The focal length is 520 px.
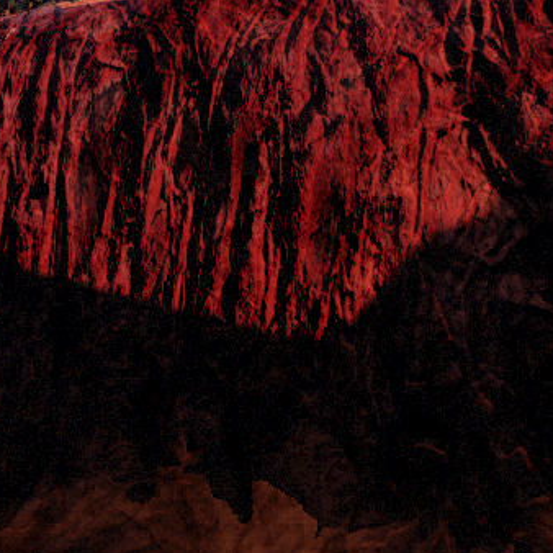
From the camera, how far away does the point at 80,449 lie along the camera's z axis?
4.10 metres

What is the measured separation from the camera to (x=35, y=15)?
6.51m

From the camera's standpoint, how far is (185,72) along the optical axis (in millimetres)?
5373

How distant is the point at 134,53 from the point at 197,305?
2883 millimetres

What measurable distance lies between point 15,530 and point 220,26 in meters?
4.97

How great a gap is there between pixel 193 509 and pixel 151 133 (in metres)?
3.58

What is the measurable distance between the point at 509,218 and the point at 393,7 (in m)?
2.46

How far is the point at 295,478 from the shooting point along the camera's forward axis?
12.6 ft

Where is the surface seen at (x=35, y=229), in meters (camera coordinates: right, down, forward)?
(-2.61, -0.50, 5.44)

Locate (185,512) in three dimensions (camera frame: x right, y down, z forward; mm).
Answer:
(-657, 1674, 3675)

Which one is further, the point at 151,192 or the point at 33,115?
the point at 33,115

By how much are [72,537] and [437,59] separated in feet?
16.1

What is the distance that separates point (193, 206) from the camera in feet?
16.6

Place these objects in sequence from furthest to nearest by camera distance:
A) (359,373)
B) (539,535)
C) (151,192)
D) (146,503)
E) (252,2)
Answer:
1. (252,2)
2. (151,192)
3. (359,373)
4. (146,503)
5. (539,535)

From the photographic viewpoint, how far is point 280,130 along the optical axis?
4948 mm

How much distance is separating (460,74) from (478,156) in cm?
84

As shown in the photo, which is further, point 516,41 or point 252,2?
point 252,2

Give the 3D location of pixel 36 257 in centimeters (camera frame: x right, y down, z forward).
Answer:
(-257, -20, 539)

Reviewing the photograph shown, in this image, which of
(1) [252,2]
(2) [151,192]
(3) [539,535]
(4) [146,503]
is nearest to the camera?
(3) [539,535]

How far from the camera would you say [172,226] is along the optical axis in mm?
5090

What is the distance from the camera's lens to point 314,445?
13.2 ft

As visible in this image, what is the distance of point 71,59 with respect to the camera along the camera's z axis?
5.68 metres

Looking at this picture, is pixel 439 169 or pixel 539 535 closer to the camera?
pixel 539 535
